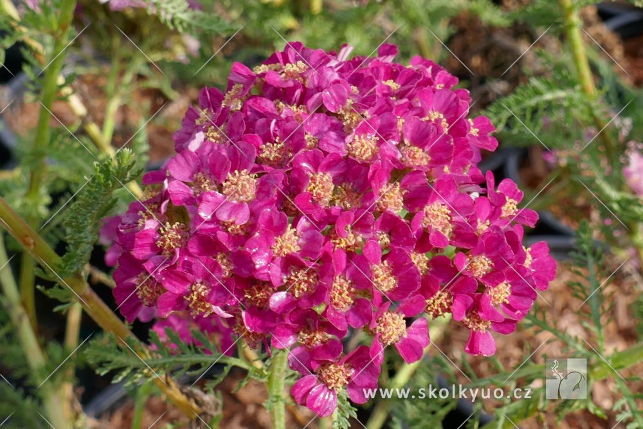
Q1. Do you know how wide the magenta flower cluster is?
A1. 6.6 cm

